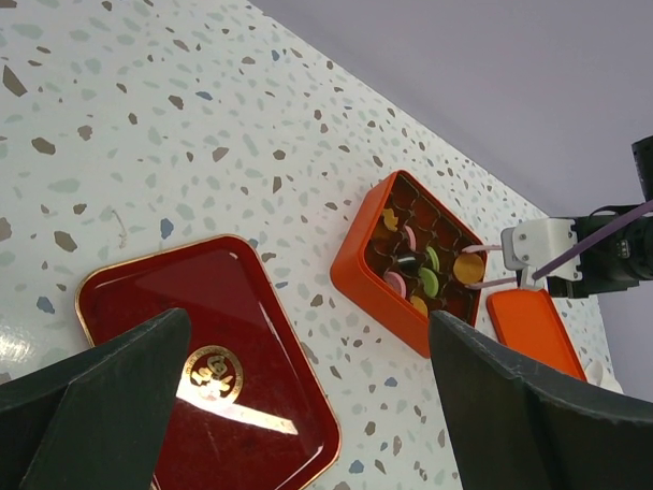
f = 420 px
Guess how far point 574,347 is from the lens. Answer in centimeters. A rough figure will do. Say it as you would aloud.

Seventy-one centimetres.

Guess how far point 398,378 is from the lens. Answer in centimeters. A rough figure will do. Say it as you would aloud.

Forty-nine centimetres.

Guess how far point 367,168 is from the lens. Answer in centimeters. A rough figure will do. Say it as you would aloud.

Sixty-one centimetres.

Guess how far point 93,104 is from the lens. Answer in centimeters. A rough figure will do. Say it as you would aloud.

Forty-one centimetres.

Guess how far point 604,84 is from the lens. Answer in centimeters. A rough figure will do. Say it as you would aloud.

Sixty-six centimetres.

